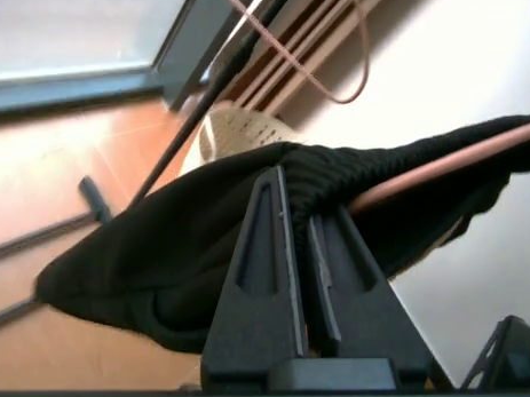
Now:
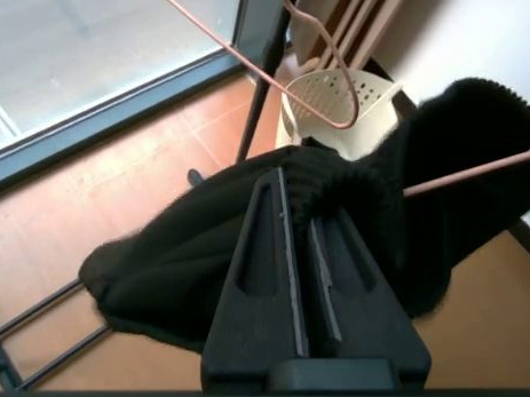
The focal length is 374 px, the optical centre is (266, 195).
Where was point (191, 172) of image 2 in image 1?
[85, 178]
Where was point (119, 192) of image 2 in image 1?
out of view
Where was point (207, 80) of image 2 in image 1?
[119, 92]
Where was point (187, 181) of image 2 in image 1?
[78, 187]
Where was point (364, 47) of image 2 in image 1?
[277, 100]
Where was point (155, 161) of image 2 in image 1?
[42, 160]
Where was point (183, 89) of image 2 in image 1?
[91, 94]
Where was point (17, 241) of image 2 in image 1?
out of view
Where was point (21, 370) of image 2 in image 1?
out of view
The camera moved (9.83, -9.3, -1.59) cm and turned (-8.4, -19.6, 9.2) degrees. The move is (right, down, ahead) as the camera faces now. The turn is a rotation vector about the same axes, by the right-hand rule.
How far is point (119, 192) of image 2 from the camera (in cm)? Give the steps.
Same point in image 1: out of view, so can't triangulate
Depth by eye ~ 127.7 cm
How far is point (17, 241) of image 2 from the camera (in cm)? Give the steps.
Same point in image 1: out of view, so can't triangulate
Depth by eye ~ 114.7 cm
